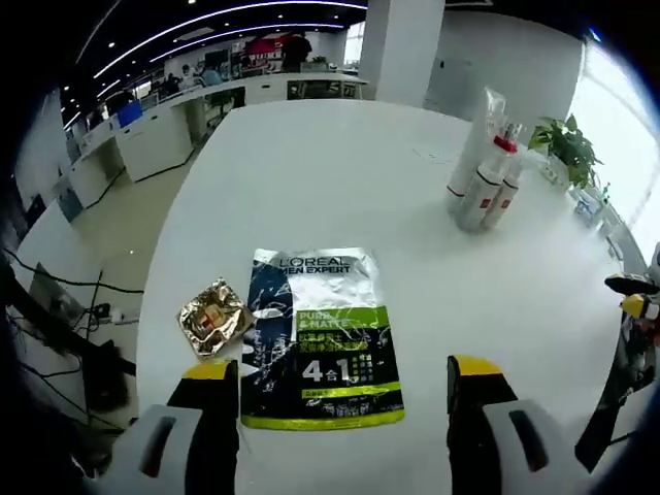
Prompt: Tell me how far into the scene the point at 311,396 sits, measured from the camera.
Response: 13.2 centimeters or so.

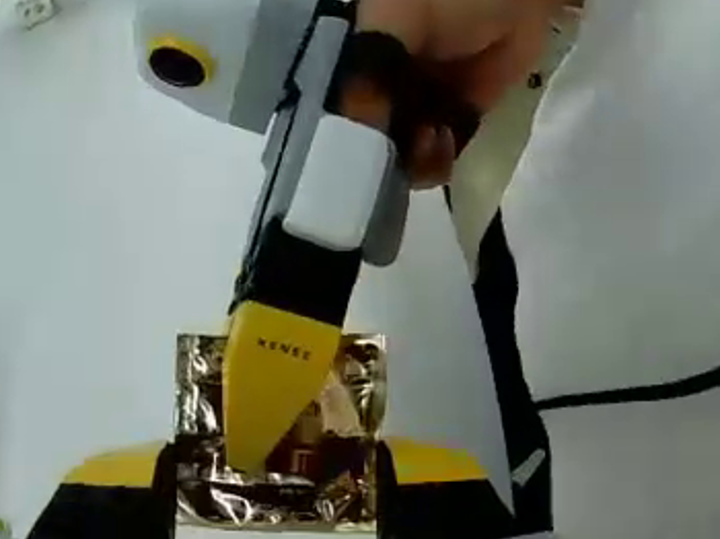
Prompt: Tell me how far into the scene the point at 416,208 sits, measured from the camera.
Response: 31.8 centimeters or so.

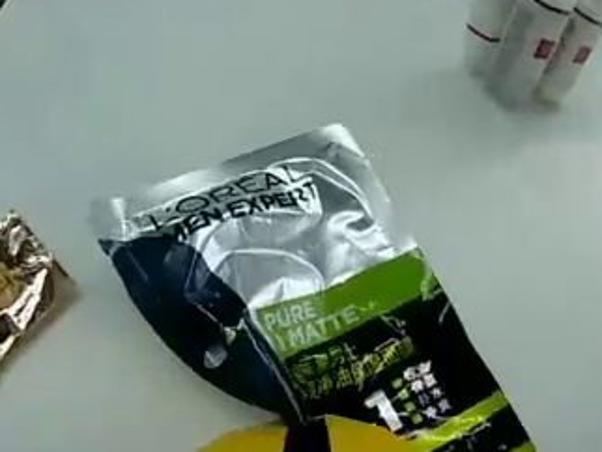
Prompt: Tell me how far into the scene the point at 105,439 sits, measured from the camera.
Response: 10.5 centimeters or so.

